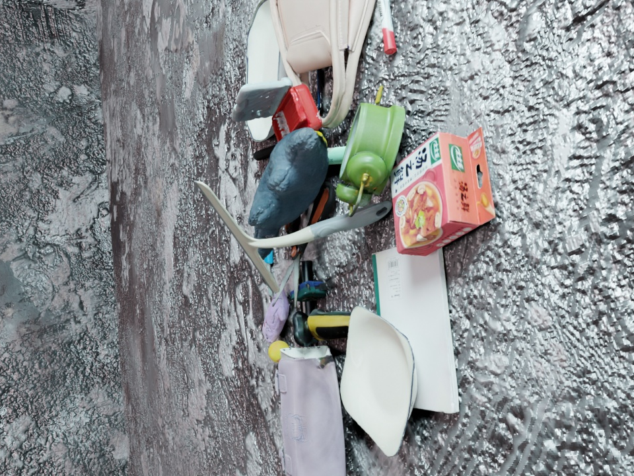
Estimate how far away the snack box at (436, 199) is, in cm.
69.5
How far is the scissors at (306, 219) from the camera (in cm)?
99.8
